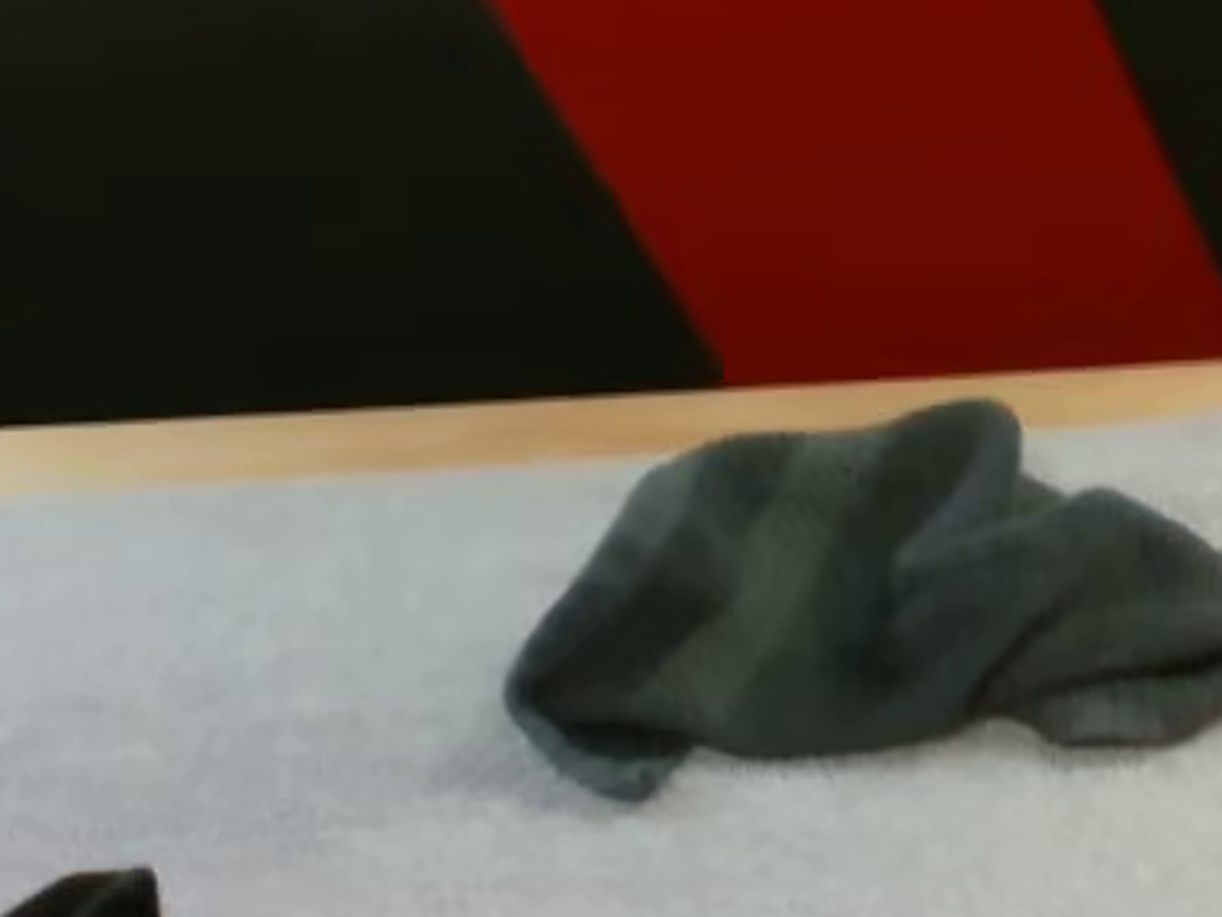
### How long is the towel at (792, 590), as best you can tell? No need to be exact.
223 mm

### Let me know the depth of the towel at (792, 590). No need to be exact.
652 mm

